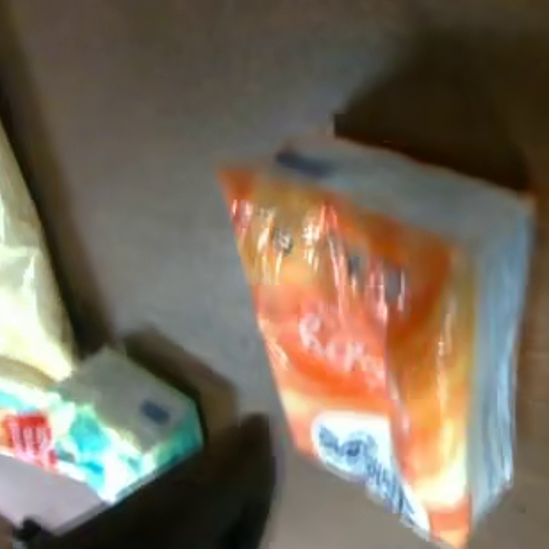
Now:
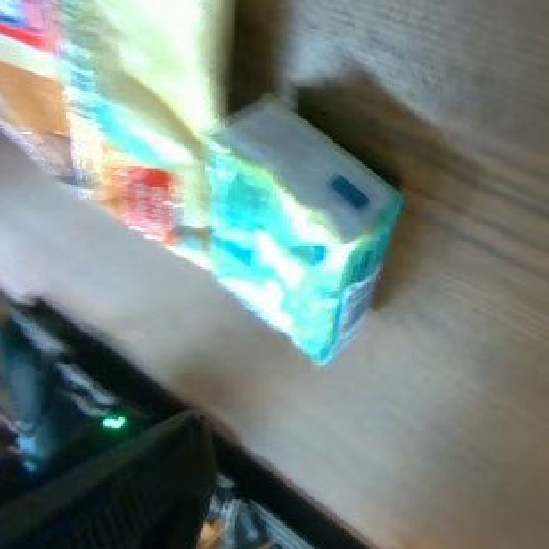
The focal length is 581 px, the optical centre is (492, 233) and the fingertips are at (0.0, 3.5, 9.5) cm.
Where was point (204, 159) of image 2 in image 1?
[55, 403]
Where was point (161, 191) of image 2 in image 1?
[41, 432]
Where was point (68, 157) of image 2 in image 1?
out of view
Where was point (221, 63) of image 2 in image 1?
[61, 332]
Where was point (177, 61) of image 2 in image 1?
[24, 336]
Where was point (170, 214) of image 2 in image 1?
[49, 448]
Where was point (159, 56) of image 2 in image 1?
[11, 335]
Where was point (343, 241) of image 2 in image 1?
[143, 451]
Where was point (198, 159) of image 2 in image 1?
[53, 403]
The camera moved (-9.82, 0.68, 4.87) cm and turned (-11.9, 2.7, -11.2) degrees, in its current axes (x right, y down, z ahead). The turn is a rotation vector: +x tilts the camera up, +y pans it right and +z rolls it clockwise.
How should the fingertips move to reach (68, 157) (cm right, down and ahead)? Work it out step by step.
Same point in image 1: out of view, so can't triangulate
Depth by eye ≈ 17.9 cm
Right of the camera = (x − centre x) × depth / focal length = (68 − 492) × 17.9 / 581 = -13.1 cm
Down from the camera = (y − centre y) × depth / focal length = (157 − 233) × 17.9 / 581 = -2.3 cm
Offset = (right, down, depth) − fingertips = (-13.1, -2.3, 17.9) − (0.0, 3.5, 9.5) = (-13.1, -5.8, 8.4) cm
Between the fingers? no
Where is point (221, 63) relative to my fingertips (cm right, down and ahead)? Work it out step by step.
Same point in image 1: (61, 332)
Lens distortion: small
With the camera's turn undone = (61, 332) rotated by (11.9, -2.7, 11.2) degrees = (17, 121)
Parallax in x = 17 − 221 = -204 px
Pixels from centre = 17 − 492 = -475 px
Depth = (focal length × move right − pixels from centre × move ahead) / parallax = (581 × (-9.82) − (-475) × 4.87) / (-204) = (-5705.42 − (-2313.25)) / (-204) = -3392.17 / (-204) = 16.6 cm
Right of the camera = (x − centre x) × depth / focal length = (221 − 492) × 16.6 / 581 = -7.7 cm
Down from the camera = (y − centre y) × depth / focal length = (63 − 233) × 16.6 / 581 = -4.9 cm
Offset = (right, down, depth) − fingertips = (-7.7, -4.9, 16.6) − (0.0, 3.5, 9.5) = (-7.7, -8.4, 7.1) cm
Between the fingers? no
